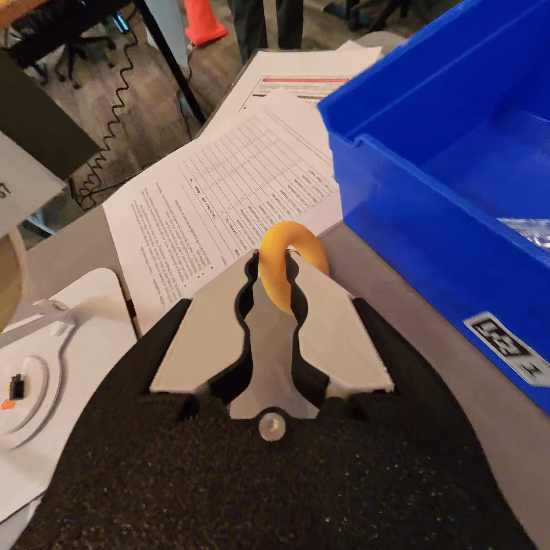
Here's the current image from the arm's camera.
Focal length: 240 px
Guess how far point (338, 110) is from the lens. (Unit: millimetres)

129 mm.

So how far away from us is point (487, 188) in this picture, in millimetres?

191 mm.

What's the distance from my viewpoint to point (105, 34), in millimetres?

2585 mm.

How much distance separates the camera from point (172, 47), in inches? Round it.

58 in.

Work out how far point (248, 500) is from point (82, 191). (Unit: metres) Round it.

2.06 m.

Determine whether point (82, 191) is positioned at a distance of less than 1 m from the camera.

No.

